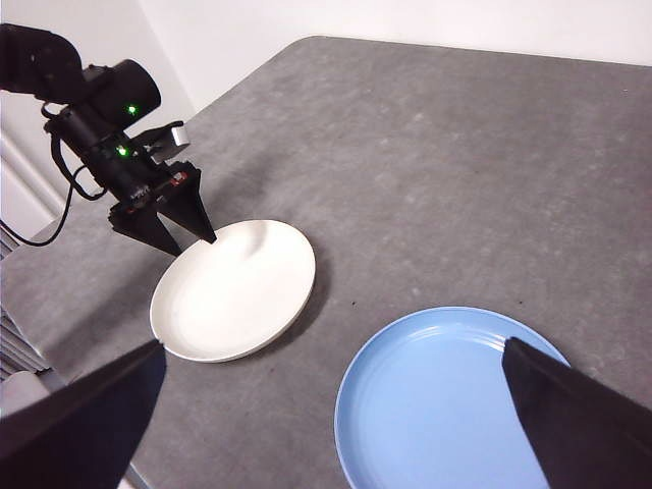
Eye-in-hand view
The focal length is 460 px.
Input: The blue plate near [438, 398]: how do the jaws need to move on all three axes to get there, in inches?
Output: right 3.5 inches, then down 7.8 inches, then forward 8.6 inches
